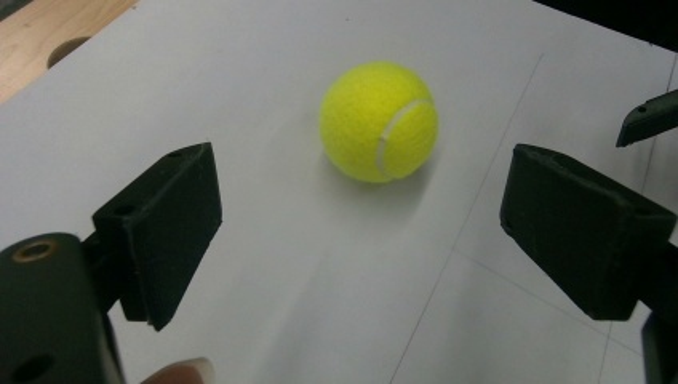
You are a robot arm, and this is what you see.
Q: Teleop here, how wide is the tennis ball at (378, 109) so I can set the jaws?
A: ~6.1cm.
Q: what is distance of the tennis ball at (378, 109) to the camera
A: ~16.6cm.
